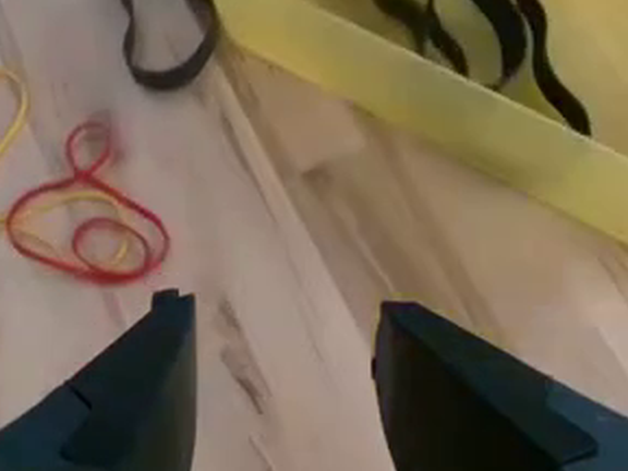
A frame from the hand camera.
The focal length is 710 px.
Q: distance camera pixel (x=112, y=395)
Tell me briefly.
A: Pixel (x=112, y=395) appears at a camera distance of 7.1 centimetres.
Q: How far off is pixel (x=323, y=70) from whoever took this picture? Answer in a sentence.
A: The estimated depth of pixel (x=323, y=70) from the camera is 32.7 centimetres.
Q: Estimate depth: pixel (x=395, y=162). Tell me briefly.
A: The depth of pixel (x=395, y=162) is 33.2 centimetres.
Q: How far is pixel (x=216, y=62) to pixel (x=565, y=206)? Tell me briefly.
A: Pixel (x=216, y=62) and pixel (x=565, y=206) are 17.3 centimetres apart.
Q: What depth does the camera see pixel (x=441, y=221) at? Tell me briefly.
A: The image puts pixel (x=441, y=221) at a depth of 32.4 centimetres.
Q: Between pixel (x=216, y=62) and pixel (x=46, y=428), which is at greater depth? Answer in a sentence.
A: Given pixel (x=216, y=62) and pixel (x=46, y=428), the farther one from the lens is pixel (x=216, y=62).
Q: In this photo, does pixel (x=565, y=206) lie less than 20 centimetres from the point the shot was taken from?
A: no
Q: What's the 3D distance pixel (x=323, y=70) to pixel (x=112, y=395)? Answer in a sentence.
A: The segment joining pixel (x=323, y=70) and pixel (x=112, y=395) has a length of 27.3 centimetres.
